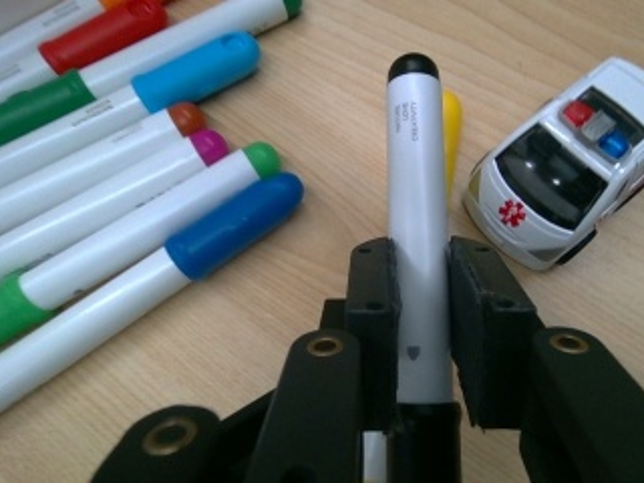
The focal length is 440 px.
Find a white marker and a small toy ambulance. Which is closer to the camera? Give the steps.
White marker: pixel (87, 212), depth ~ 14.3 cm
Small toy ambulance: pixel (572, 164), depth ~ 12.3 cm
Depths: 12.3 < 14.3
Closer: small toy ambulance
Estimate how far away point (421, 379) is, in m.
0.090
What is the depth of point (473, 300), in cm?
7.8
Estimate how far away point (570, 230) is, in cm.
12.7
